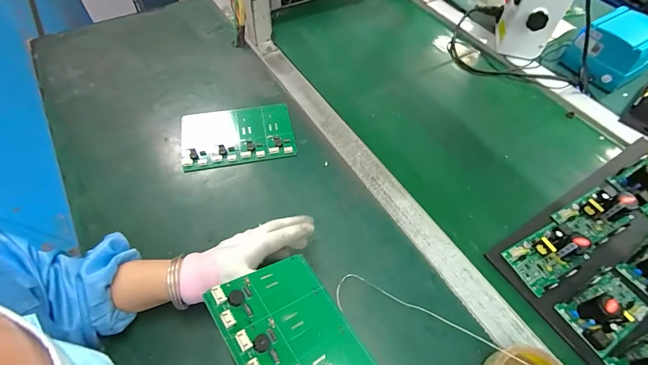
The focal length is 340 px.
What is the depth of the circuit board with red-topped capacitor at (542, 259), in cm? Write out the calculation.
Opposite edges: (525, 284), (587, 237)
Physical span ≈ 10.7 cm
Span in the image = sqrt((587 - 525)^2 + (284 - 237)^2) = 78 px
Depth = focal length * physical span / span in the image = 340 * 10.7 / 78 = 46.6 cm
